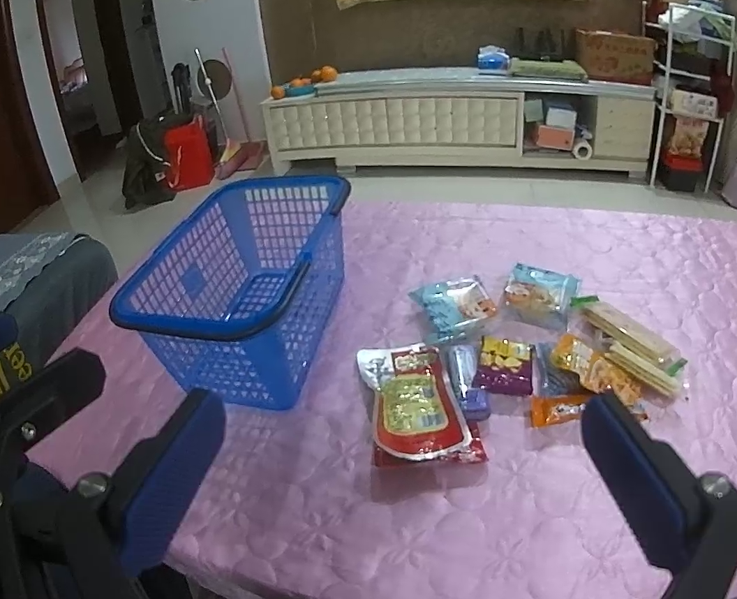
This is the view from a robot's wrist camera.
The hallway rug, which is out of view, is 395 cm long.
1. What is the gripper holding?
Nothing
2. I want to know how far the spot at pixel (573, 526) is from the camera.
about 258 mm
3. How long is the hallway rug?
The hallway rug is 395 cm long.
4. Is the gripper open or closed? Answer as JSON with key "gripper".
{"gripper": "open"}
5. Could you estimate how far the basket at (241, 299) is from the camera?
about 521 mm
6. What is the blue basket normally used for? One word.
Carrying
